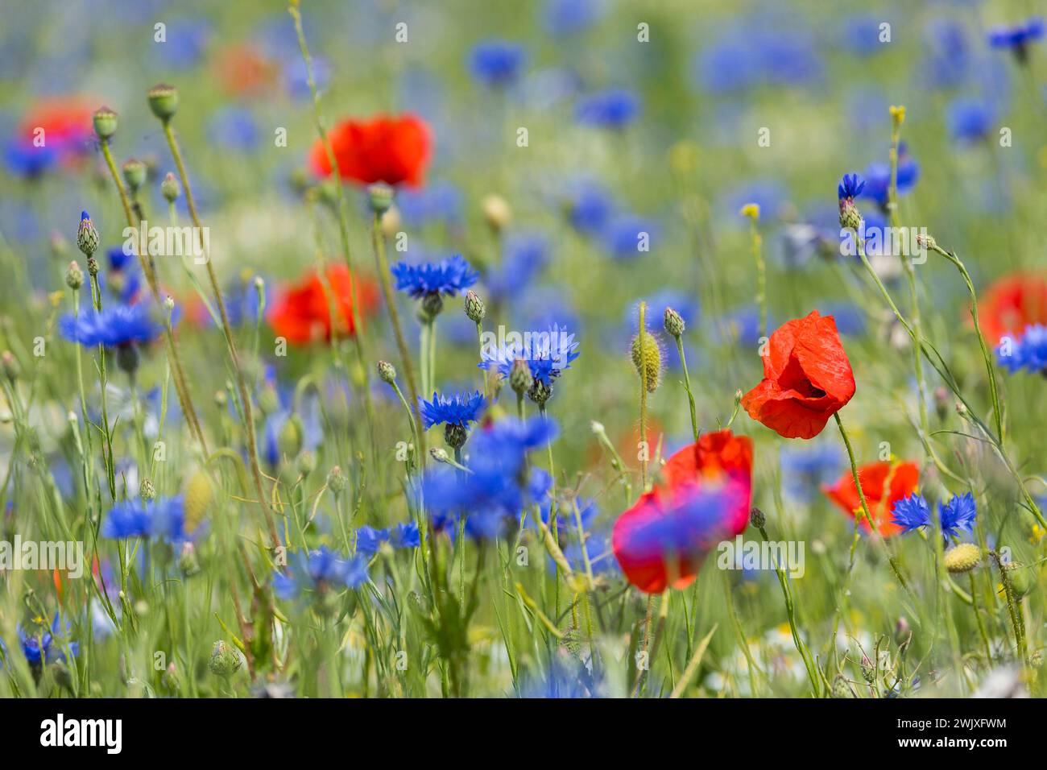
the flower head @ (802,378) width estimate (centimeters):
5.3
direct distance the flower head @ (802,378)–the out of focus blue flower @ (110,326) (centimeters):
31.4
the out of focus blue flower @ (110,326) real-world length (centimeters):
4.6
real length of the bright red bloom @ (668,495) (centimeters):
7.2
